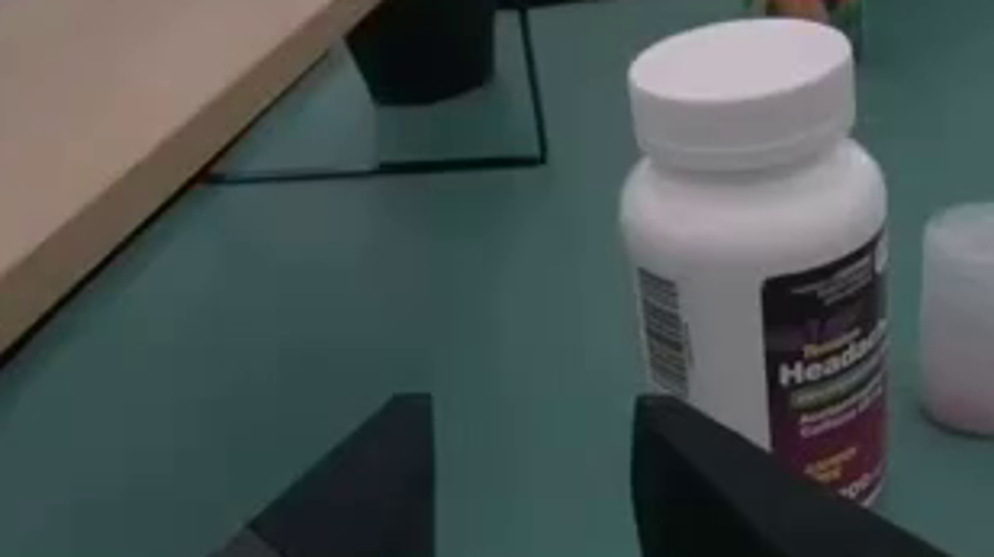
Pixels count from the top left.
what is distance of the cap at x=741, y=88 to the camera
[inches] 8.7 in
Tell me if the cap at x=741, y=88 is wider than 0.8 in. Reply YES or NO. YES
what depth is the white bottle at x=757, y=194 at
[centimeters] 22.7 cm
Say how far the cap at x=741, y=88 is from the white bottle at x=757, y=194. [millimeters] 23 mm
